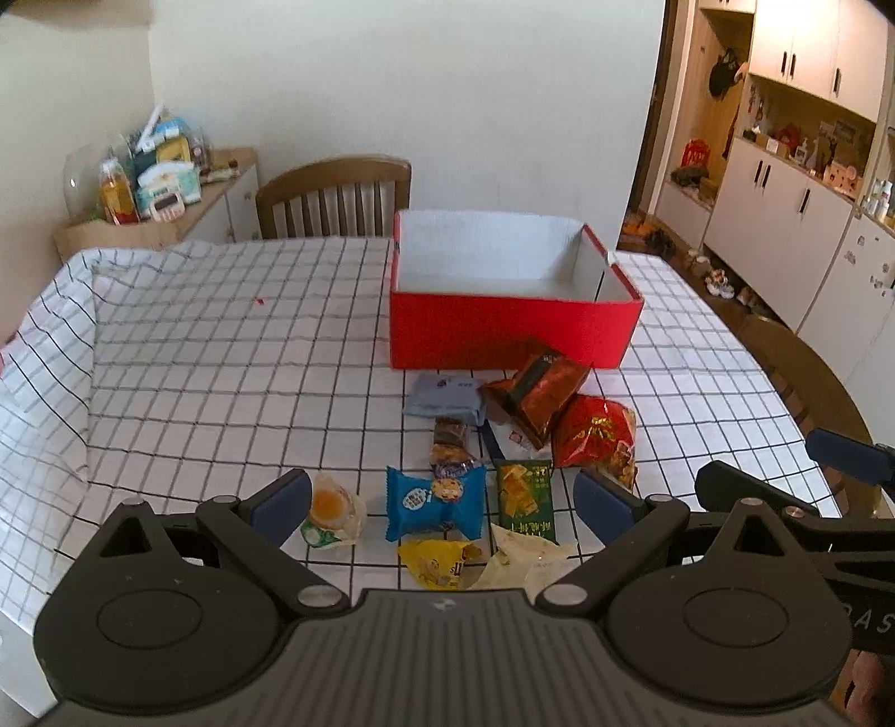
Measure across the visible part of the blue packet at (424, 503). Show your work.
Actual size ≈ 8.0 cm
Opposite edges: (386, 504), (484, 503)
Size in the image = √((484 − 386)² + (504 − 503)²) = 98 px
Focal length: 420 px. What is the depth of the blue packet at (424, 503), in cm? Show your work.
Distance from the camera = focal length × actual size ÷ size in the image = 420 × 8.0 ÷ 98 = 34.3 cm
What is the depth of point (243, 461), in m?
0.371
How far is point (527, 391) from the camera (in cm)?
39.3
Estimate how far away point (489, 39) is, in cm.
92.8
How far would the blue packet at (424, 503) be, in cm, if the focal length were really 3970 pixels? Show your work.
Distance from the camera = focal length × actual size ÷ size in the image = 3970 × 8.0 ÷ 98 = 324.1 cm
